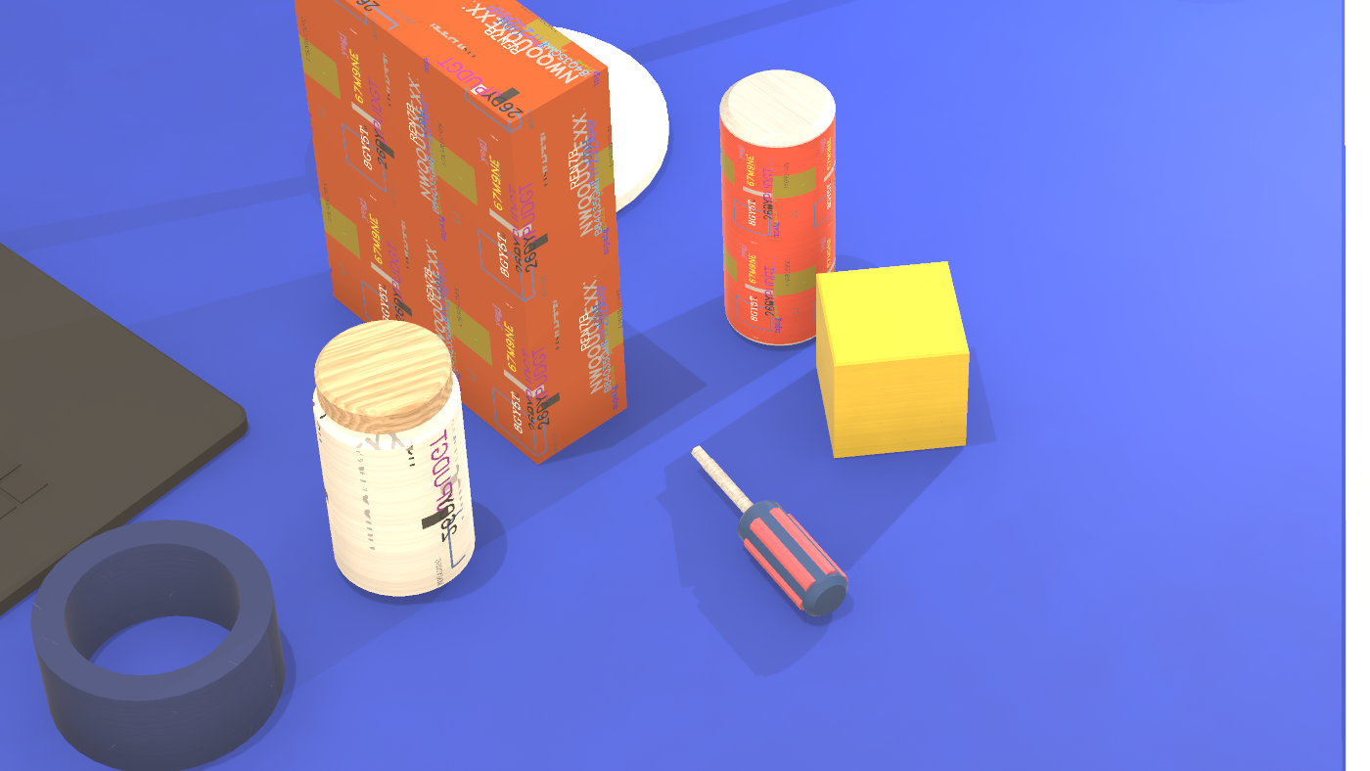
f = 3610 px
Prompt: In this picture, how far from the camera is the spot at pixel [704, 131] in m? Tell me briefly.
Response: Close to 1.84 m.

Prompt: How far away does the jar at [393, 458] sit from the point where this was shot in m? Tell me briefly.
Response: Close to 1.55 m.

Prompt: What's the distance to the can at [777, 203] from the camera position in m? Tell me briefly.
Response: I'd estimate 1.66 m.

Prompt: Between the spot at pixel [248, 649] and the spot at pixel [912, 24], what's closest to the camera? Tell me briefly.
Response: Looks like the spot at pixel [248, 649].

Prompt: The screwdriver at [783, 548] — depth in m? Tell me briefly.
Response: That's 1.60 m.

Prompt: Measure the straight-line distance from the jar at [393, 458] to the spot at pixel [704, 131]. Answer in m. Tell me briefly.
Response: Roughly 0.36 m in a straight line.

